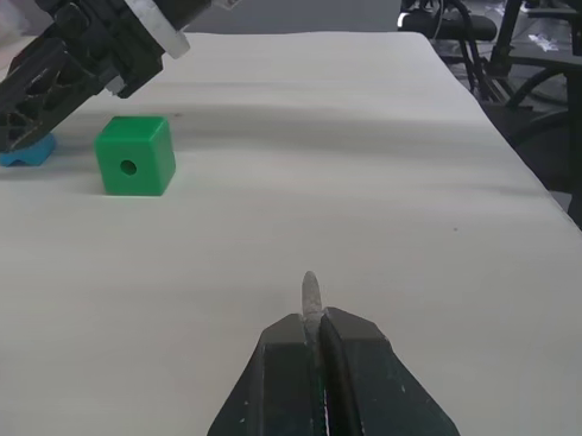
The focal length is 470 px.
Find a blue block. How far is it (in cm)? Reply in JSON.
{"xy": [32, 155], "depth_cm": 24.7}
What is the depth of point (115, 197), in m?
0.226
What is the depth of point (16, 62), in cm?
23.3
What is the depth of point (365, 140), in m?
0.277
